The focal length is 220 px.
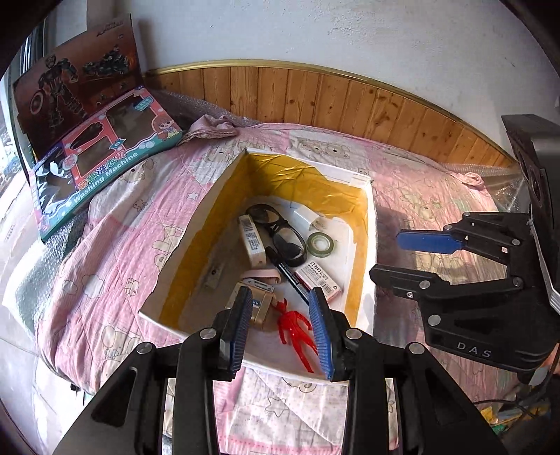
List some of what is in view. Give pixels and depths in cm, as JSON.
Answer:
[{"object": "crumpled pink cloth", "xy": [214, 128], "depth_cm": 57.2}, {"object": "white charger plug", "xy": [303, 218], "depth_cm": 40.1}, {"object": "green tape roll", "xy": [320, 242], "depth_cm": 38.8}, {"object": "white barcoded pack", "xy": [251, 240], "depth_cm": 31.7}, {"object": "pink bear-print quilt", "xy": [133, 224], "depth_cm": 38.1}]

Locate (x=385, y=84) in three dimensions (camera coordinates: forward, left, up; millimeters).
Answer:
(479, -326, 471)

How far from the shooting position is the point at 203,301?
302 millimetres

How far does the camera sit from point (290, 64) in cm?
48.3

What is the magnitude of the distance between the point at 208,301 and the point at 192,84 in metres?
0.681

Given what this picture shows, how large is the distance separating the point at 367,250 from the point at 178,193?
1.323 feet

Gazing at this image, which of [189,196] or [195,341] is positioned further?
[189,196]

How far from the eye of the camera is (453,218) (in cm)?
47.7

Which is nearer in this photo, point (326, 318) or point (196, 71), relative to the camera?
point (326, 318)

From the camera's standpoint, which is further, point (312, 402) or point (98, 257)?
point (98, 257)

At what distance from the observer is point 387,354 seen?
69mm

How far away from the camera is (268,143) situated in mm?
589

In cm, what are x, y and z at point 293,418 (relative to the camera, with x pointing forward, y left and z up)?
(20.9, -1.7, -23.9)

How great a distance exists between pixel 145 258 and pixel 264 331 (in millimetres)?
250

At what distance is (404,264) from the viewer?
1.223 ft

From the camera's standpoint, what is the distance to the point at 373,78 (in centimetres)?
47.6

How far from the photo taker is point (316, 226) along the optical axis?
41.1 cm

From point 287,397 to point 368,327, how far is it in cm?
15.3
